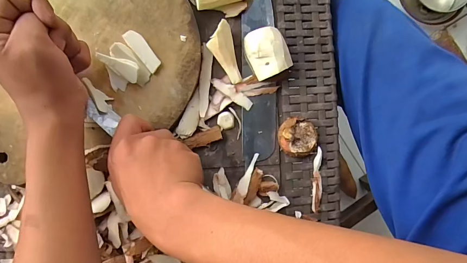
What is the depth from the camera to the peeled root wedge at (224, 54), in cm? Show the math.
Edges: (222, 18), (236, 83)
Actual size across the line of sight ≈ 6.9 cm
Size in the image = √((236 − 222)² + (83 − 18)²) = 66 px
Focal length ≈ 300 px
Depth = focal length × actual size ÷ size in the image = 300 × 6.9 ÷ 66 = 31.4 cm
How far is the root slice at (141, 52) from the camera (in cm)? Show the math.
Edges: (126, 31), (158, 68)
Actual size across the line of sight ≈ 5.0 cm
Size in the image = √((158 − 126)² + (68 − 31)²) = 49 px
Depth = focal length × actual size ÷ size in the image = 300 × 5.0 ÷ 49 = 30.6 cm
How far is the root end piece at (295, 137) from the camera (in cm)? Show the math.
Edges: (277, 137), (318, 137)
Actual size across the line of sight ≈ 4.3 cm
Size in the image = 318 − 277 = 41 px
Depth = focal length × actual size ÷ size in the image = 300 × 4.3 ÷ 41 = 31.5 cm
